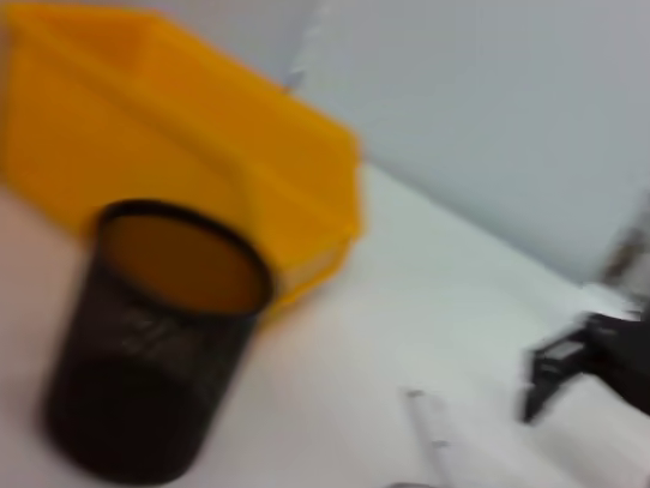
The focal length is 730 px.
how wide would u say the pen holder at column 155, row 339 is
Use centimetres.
My estimate is 7 centimetres.

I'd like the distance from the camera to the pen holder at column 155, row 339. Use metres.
0.29 metres or so.

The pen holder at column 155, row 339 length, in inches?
5 inches, roughly.

